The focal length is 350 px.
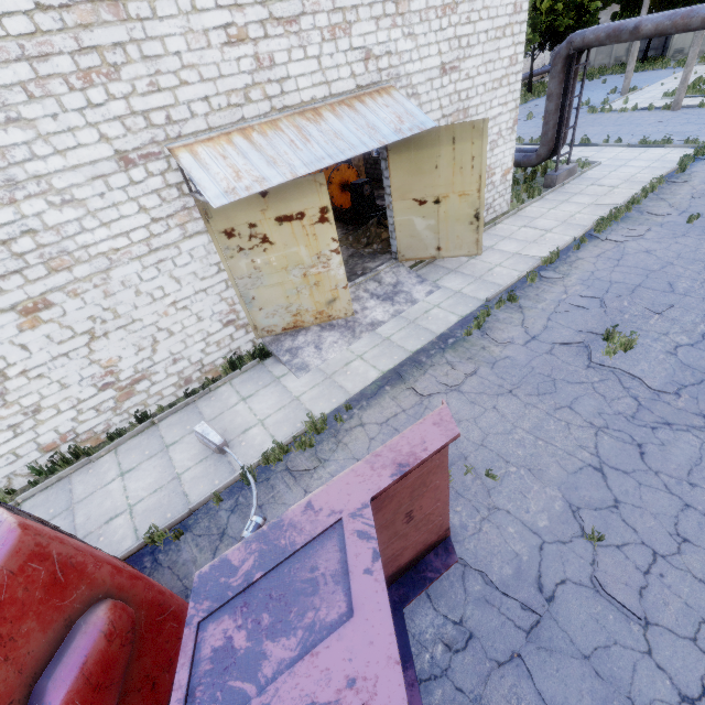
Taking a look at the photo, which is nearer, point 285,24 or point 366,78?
point 285,24

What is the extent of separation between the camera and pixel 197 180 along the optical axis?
676 cm

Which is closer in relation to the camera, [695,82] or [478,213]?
[478,213]

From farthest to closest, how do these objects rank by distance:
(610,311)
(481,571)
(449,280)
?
1. (449,280)
2. (610,311)
3. (481,571)

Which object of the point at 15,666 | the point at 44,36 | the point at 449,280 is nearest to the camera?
the point at 15,666

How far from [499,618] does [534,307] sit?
296 inches

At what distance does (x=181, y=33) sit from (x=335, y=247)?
15.9ft

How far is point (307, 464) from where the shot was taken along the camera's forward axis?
704cm

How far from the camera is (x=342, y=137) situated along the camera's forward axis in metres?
8.03

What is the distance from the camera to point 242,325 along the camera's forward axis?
31.9 ft

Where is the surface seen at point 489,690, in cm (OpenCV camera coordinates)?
(163, 400, 418)

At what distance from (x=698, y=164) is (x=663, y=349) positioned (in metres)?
13.5

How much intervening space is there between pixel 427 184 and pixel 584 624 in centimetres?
1040

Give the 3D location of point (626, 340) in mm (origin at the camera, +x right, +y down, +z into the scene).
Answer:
(5967, -252, 7684)

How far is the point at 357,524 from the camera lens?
2.84 metres

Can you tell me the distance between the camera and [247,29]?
7.06 m

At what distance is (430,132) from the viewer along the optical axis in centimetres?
964

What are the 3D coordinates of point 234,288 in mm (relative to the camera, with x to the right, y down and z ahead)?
(-3060, -1665, 9109)

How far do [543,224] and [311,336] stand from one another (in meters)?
10.0

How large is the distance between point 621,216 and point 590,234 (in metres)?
1.54

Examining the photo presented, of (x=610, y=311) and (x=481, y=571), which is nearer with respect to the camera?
(x=481, y=571)

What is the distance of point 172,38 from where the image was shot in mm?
6441

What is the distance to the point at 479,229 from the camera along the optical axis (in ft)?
36.2
